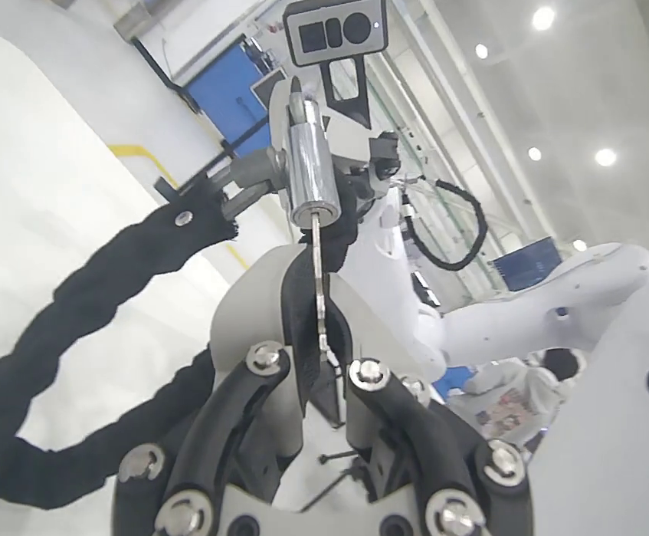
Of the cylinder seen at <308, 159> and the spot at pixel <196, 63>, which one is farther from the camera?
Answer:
the spot at pixel <196, 63>
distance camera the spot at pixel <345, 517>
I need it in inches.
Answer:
about 2.4 inches
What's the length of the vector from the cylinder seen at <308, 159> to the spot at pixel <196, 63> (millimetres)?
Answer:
about 4703 millimetres
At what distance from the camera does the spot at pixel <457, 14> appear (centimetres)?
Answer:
about 456.2 centimetres
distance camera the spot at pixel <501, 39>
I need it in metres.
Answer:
about 4.374 metres
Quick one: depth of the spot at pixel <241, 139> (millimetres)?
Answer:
about 2490 millimetres
